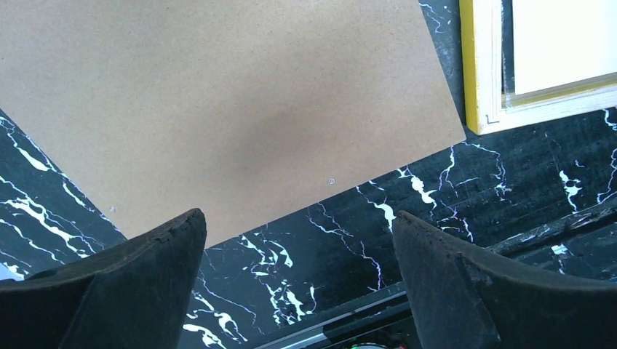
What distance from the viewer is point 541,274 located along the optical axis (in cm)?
7.4

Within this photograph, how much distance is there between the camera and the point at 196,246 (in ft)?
0.445

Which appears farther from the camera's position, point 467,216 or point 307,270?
point 307,270

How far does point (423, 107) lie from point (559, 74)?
7.8 cm

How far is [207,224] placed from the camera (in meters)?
0.281

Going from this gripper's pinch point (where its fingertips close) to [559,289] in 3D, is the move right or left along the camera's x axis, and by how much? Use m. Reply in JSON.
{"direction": "right", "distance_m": 0.047}

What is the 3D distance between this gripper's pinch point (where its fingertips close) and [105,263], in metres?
0.083

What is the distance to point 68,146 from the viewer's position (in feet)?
0.837

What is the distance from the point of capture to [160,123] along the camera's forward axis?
23.9 cm

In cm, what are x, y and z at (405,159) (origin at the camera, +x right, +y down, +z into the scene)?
(7.7, -1.3, 23.6)

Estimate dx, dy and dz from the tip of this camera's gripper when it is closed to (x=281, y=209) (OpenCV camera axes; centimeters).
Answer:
(-1.6, 0.9, 11.8)

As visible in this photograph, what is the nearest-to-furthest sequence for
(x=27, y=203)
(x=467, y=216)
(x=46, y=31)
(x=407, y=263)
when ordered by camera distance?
(x=407, y=263), (x=46, y=31), (x=467, y=216), (x=27, y=203)

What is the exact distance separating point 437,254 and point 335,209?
169mm

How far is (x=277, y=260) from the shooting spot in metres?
0.301

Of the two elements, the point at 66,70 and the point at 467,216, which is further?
the point at 467,216

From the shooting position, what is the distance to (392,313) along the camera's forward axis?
12.86 inches

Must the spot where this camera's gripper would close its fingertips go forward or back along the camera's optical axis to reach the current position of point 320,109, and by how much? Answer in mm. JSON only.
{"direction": "forward", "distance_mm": 75}

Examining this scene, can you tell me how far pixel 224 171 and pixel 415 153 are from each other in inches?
5.87

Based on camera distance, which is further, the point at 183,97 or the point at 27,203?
the point at 27,203

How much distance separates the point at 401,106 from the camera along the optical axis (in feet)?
0.715

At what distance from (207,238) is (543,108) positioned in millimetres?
275

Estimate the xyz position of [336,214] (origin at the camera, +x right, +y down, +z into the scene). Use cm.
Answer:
(2.9, 3.2, 27.0)

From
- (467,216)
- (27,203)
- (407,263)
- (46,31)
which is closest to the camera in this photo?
(407,263)

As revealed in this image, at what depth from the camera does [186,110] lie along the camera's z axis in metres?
0.232

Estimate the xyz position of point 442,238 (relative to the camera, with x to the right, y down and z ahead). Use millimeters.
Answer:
(46, 20, 104)

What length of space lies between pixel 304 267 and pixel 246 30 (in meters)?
0.211

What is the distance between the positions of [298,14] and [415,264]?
0.162m
